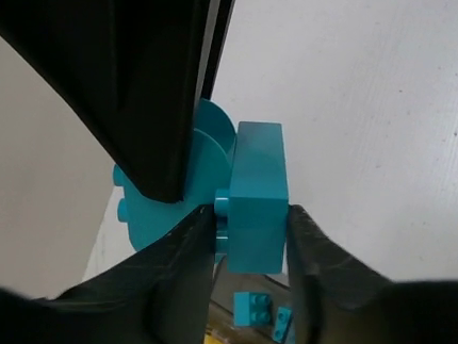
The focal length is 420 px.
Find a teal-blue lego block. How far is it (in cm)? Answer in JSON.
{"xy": [250, 306], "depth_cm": 40.5}
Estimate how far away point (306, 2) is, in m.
0.504
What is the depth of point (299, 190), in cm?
44.3
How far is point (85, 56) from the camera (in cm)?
11.9
